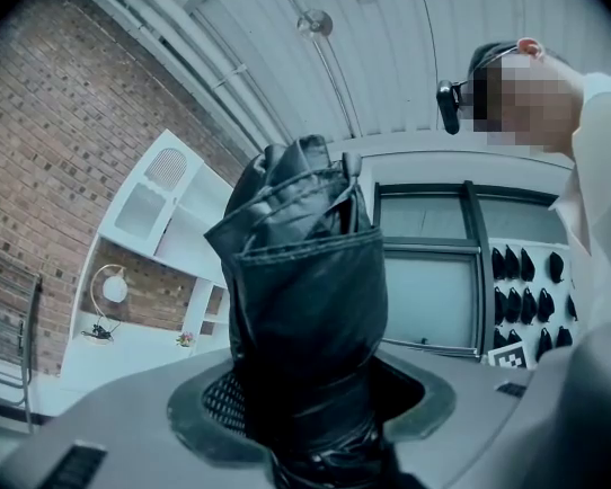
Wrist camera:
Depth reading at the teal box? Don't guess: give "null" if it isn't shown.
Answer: null
Give a pixel on the umbrella, and its distance along the optical axis in inches. Don't guess: give "null" if it isn't shown.
Answer: <307, 293>, 2.6 inches
